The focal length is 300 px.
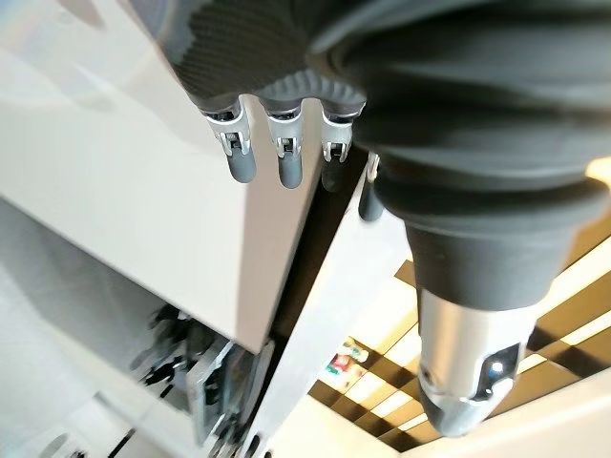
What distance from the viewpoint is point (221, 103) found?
106 mm

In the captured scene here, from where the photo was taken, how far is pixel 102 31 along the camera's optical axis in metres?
0.20

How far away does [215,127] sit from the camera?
0.14 metres

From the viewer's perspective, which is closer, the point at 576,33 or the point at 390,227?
the point at 576,33

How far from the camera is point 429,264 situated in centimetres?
7.1

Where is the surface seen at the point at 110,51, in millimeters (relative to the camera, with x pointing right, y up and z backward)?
(-139, 136, -206)

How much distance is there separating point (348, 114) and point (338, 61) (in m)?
0.07

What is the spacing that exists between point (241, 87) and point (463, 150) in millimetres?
61

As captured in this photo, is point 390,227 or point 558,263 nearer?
point 558,263

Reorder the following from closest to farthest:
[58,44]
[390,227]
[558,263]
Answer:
[558,263]
[390,227]
[58,44]

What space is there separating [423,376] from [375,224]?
0.09 meters

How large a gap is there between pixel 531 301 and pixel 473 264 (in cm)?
1.8

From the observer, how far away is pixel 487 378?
3.03 inches

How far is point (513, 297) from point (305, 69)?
0.07m

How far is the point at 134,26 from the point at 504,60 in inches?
9.00

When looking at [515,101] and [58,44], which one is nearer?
[515,101]

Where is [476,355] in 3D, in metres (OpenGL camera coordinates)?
(0.041, -0.027, -0.074)

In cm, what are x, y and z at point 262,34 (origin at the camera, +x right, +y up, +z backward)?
(-1.1, 4.6, -6.4)

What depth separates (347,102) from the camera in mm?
104

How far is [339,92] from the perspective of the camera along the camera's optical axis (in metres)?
0.09

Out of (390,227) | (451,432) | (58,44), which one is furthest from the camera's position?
(58,44)

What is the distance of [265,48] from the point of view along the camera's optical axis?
67mm

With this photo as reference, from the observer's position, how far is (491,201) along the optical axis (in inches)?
2.23
